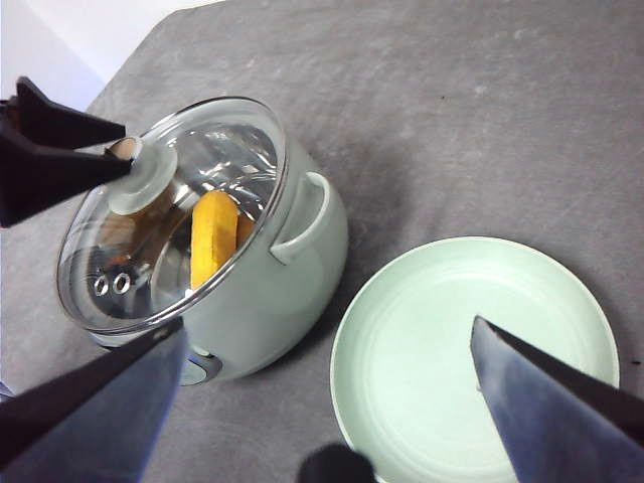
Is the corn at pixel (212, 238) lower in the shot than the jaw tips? No.
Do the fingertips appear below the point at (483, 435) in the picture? No.
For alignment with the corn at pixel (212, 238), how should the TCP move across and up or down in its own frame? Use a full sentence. In the tool frame, pointing the fingers straight at the corn at pixel (212, 238) calls for a shift of 108 millimetres left and 79 millimetres down.
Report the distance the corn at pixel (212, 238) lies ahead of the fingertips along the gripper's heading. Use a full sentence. Along where the gripper points, the separation between its tips and the corn at pixel (212, 238) is 278 millimetres.
